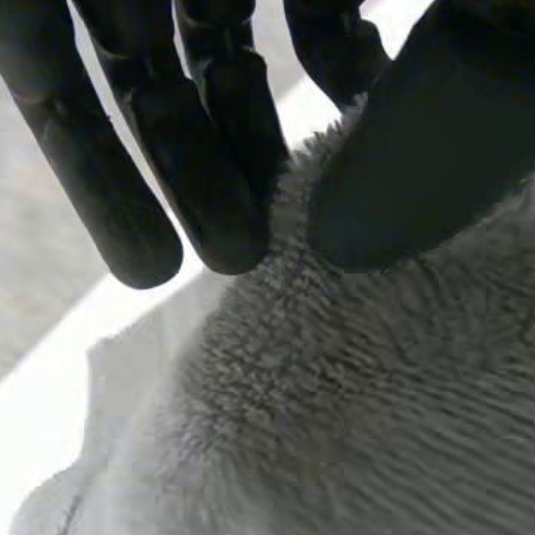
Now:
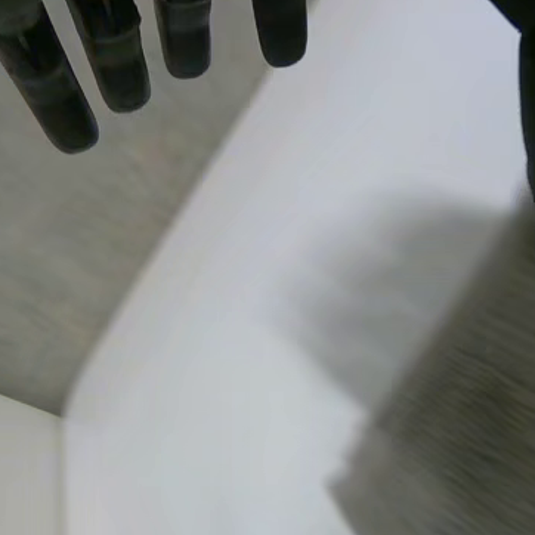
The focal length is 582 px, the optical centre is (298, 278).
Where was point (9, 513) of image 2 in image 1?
out of view
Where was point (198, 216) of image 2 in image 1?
[35, 369]
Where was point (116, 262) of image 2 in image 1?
out of view
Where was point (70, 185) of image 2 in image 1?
out of view
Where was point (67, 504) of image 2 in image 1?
out of view
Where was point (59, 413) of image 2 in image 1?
out of view
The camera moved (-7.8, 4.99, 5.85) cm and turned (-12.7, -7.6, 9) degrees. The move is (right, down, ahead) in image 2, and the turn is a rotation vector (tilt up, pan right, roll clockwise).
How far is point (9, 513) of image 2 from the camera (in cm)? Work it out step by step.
Same point in image 1: out of view, so can't triangulate
Depth by eye ≈ 41.3 cm
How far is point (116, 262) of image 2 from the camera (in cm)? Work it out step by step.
Same point in image 1: out of view, so can't triangulate
Depth by eye ≈ 57.7 cm
